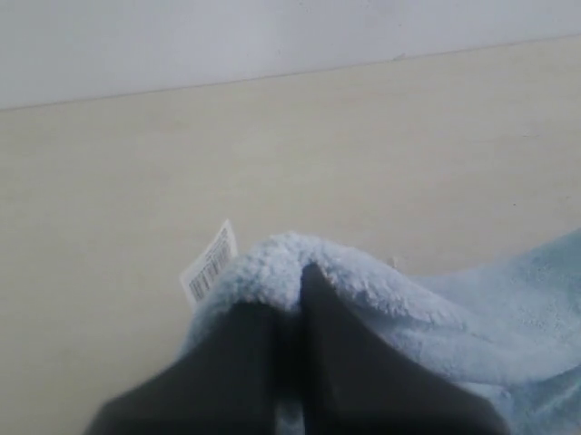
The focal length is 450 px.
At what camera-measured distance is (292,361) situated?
4.24 inches

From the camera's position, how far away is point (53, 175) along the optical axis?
1.993 ft

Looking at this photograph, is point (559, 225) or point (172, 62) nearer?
point (559, 225)

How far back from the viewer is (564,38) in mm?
808

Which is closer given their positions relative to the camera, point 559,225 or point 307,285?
point 307,285

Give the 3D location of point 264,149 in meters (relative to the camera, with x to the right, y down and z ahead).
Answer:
(-0.034, -0.068, 0.631)

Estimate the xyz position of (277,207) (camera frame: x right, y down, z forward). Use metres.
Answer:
(-0.014, 0.012, 0.561)

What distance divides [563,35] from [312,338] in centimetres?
92.2

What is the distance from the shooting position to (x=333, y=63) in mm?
746

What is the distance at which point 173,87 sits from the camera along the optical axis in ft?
2.36

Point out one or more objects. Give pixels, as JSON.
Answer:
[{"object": "white barcode label", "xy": [211, 261]}, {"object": "towel", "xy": [363, 294]}]

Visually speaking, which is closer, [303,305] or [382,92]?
[303,305]

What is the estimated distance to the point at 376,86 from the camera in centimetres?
72.0

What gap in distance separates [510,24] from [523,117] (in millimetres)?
195

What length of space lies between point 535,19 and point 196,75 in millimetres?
572

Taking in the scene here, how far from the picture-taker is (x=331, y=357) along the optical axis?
2.82 inches

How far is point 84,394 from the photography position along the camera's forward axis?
42.2 centimetres

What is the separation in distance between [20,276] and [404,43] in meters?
0.65
